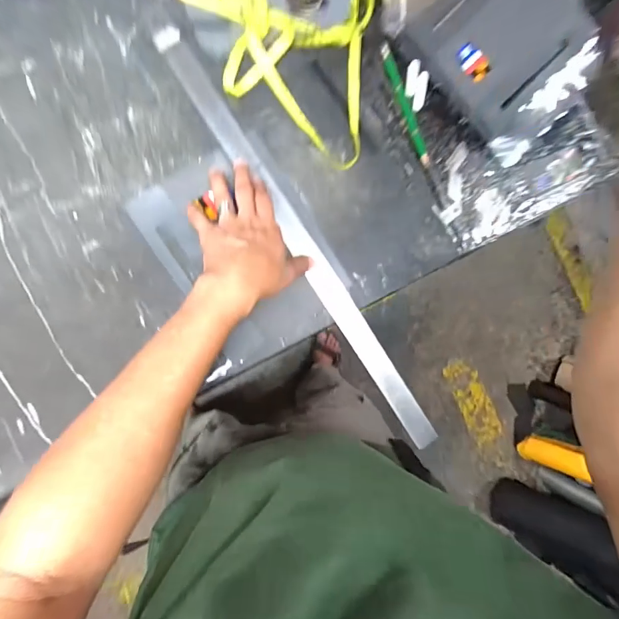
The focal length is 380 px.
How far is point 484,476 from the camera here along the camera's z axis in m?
1.519

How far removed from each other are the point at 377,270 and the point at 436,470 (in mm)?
1266

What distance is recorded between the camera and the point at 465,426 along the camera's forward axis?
1.479 m

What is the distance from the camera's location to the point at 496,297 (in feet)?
4.663

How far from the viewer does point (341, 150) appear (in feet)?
1.558

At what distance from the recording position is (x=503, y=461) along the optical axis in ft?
4.881

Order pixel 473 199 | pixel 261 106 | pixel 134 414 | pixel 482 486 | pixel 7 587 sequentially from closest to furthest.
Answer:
pixel 7 587 < pixel 134 414 < pixel 261 106 < pixel 473 199 < pixel 482 486

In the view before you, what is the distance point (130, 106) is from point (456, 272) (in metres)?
1.224

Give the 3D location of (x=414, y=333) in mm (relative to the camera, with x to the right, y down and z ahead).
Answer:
(390, 90, 1430)

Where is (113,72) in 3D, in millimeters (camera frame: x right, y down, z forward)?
(-224, -271, 438)

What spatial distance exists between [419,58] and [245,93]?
24.8 centimetres

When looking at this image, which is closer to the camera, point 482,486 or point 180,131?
point 180,131

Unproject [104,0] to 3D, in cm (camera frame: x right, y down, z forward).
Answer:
(-23.3, -35.2, 43.7)

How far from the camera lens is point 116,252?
0.434 m

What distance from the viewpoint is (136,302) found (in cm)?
43.3

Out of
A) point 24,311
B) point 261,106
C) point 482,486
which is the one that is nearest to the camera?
point 24,311

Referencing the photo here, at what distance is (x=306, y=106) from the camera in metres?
0.475

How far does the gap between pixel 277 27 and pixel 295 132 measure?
4.71 inches

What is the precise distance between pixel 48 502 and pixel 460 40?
660 mm

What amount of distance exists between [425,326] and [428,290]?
0.134 m

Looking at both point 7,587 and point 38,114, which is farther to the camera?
point 38,114

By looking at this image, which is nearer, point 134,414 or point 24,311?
point 134,414

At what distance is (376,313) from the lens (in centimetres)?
140.9
